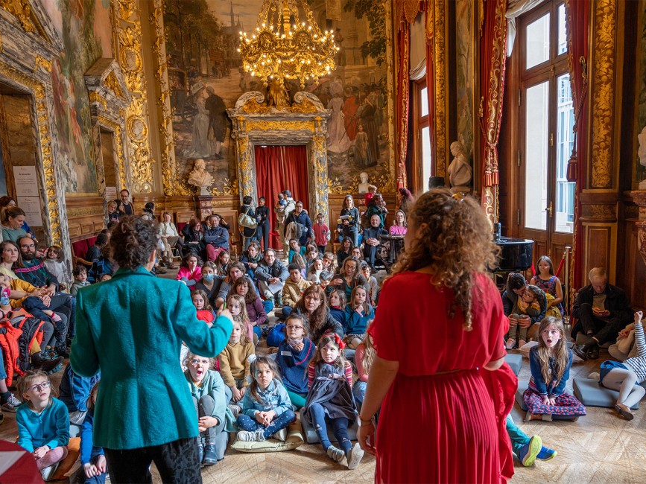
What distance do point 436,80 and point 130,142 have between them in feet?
25.7

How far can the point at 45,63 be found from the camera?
686 centimetres

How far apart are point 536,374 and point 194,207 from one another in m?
10.9

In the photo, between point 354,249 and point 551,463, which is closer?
point 551,463

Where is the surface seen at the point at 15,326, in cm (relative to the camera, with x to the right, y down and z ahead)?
(-303, 83, 439)

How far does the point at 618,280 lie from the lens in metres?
5.27

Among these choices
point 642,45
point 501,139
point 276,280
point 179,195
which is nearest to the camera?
point 642,45

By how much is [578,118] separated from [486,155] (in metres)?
2.18

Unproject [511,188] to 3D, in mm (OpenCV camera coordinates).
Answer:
(3431, -983, 8006)

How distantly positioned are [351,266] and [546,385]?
2.92m

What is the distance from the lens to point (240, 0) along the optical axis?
12.5 m

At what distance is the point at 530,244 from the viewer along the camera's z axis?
16.2 feet

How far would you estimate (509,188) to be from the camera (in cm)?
806

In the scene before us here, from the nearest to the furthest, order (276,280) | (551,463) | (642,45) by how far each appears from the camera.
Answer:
1. (551,463)
2. (642,45)
3. (276,280)

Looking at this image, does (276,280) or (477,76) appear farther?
(477,76)

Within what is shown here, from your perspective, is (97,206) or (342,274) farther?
(97,206)

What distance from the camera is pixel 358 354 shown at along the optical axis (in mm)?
3591

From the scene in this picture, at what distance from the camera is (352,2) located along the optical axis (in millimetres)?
12874

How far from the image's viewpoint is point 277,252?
12438mm

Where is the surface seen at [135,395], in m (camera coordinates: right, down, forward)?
(-0.72, 0.59, 1.70)

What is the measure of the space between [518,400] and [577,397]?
51 centimetres

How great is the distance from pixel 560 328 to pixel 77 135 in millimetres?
8409

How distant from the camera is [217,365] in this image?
3.89 meters
